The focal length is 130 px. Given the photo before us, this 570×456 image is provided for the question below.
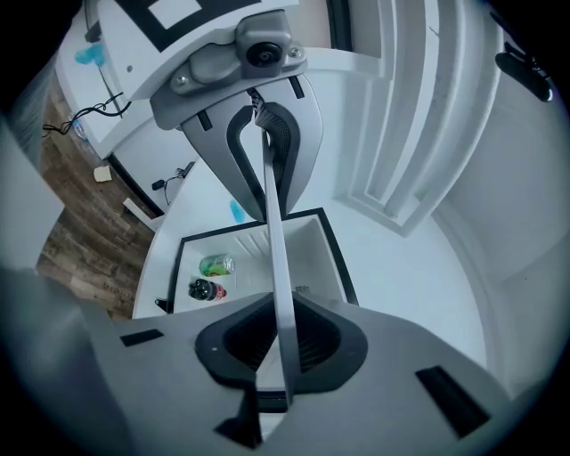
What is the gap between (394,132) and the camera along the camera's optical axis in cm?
57.9

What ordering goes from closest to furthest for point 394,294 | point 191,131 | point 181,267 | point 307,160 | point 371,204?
1. point 191,131
2. point 307,160
3. point 181,267
4. point 394,294
5. point 371,204

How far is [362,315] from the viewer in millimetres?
65

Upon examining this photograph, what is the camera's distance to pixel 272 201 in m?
0.102

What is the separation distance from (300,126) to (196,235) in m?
0.391

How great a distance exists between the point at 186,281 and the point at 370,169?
3.830 feet

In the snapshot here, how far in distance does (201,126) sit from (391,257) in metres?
1.004

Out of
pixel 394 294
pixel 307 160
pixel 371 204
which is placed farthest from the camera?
pixel 371 204

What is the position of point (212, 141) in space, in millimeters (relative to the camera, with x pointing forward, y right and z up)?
(75, -49, 59)

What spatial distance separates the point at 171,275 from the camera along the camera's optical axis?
28.8 centimetres

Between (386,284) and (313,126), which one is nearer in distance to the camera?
(313,126)

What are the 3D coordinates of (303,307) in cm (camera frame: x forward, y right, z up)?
(8.5, 1.2, -5.5)

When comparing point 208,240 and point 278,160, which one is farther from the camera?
point 208,240

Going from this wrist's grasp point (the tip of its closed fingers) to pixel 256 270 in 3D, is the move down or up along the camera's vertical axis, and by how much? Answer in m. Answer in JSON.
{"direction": "down", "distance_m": 0.068}

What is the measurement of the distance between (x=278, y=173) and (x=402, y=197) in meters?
1.029

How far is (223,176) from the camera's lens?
0.091 m

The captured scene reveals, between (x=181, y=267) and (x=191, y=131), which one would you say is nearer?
(x=191, y=131)

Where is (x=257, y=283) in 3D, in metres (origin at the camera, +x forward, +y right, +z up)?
(0.346, -0.074, -0.151)

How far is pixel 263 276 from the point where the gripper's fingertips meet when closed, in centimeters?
26.8

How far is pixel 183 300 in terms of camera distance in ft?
0.864

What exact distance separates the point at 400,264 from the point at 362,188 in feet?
2.061

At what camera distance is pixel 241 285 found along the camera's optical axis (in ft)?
1.143

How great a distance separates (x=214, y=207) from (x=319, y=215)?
514 millimetres

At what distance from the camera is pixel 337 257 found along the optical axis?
0.904 feet

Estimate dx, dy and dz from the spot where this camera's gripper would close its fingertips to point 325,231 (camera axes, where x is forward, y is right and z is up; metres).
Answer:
(0.212, 0.105, 0.046)

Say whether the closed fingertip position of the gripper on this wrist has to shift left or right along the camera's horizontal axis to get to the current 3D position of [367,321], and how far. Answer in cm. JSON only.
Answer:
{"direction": "right", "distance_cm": 5.3}

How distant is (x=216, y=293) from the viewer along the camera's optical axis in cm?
31.3
